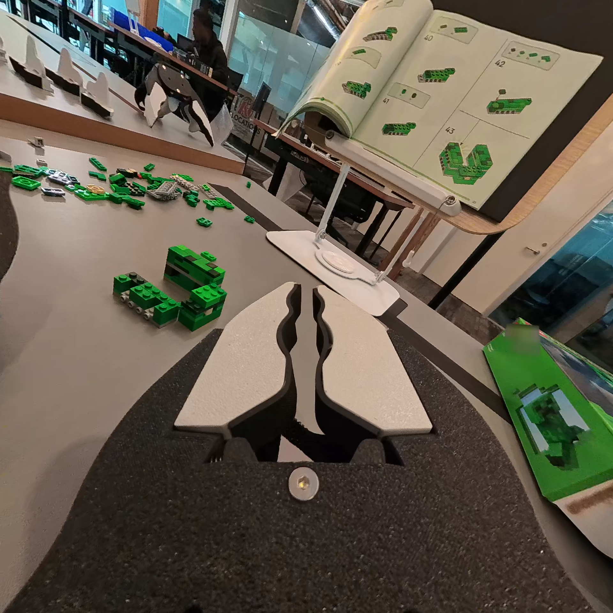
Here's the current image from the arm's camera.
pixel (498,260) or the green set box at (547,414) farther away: pixel (498,260)
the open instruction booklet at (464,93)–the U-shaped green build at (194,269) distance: 0.37 m
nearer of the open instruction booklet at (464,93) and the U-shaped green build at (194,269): the U-shaped green build
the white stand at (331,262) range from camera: 0.43 m
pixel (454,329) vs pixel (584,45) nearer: pixel (584,45)
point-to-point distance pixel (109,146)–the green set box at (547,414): 0.71 m
